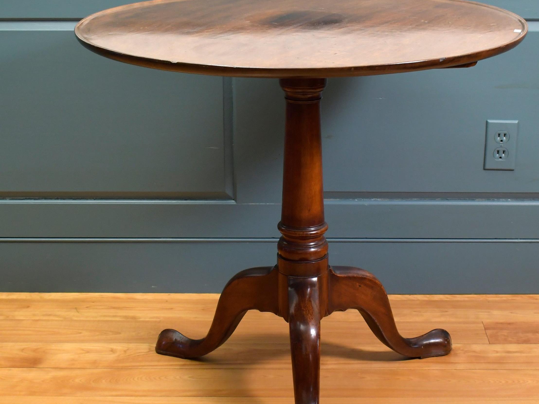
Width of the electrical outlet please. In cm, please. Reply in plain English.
7 centimeters, roughly.
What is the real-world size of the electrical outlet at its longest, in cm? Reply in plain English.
Around 12 centimeters long.
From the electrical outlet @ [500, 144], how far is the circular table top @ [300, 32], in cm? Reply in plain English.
Around 83 centimeters.
